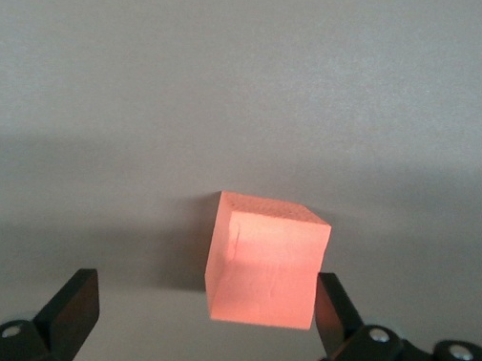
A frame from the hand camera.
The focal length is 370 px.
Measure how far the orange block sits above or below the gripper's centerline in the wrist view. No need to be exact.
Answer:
up by 9 millimetres
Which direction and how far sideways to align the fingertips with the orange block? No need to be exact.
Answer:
right by 31 millimetres
